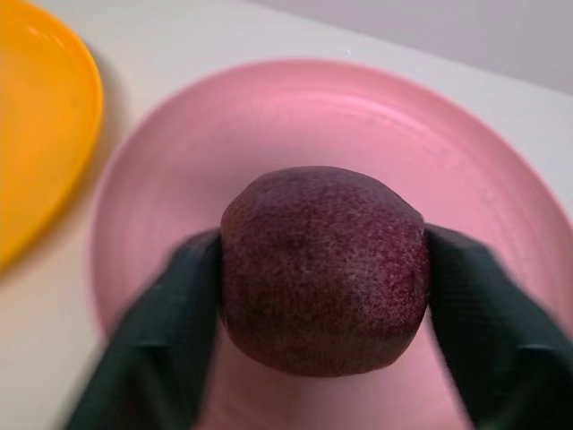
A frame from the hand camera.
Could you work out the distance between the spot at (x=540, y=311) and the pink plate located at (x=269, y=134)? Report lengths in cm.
14.6 centimeters.
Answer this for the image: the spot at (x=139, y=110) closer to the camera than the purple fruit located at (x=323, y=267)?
No.
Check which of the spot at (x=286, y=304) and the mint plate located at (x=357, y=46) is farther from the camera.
This image doesn't seem to have a mint plate in it.
